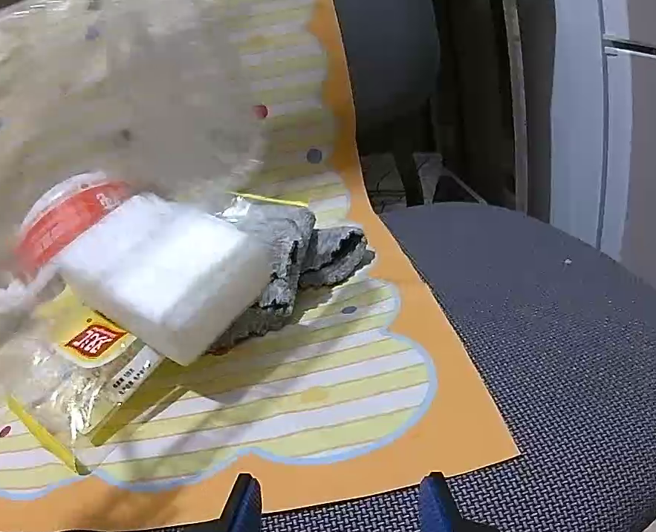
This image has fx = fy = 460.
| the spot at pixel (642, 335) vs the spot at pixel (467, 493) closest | spot at pixel (467, 493) |
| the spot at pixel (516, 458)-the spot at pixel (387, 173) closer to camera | spot at pixel (516, 458) |
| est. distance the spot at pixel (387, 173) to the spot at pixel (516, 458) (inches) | 14.1 |
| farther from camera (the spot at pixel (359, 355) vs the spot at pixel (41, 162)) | spot at pixel (41, 162) |
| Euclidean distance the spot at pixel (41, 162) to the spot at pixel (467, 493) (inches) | 17.8 |
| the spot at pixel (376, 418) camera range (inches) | 7.2 |
